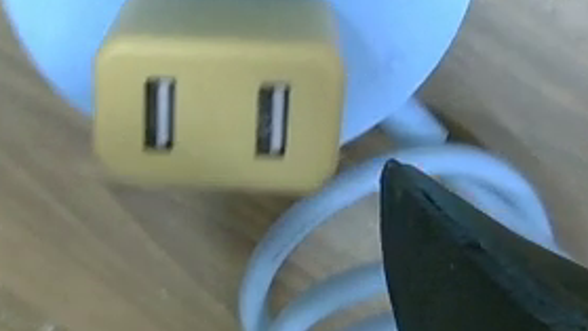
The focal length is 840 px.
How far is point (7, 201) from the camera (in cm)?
22.0
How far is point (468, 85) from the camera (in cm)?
20.4
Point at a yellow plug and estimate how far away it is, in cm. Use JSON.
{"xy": [220, 85], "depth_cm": 13.0}
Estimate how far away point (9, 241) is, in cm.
22.3
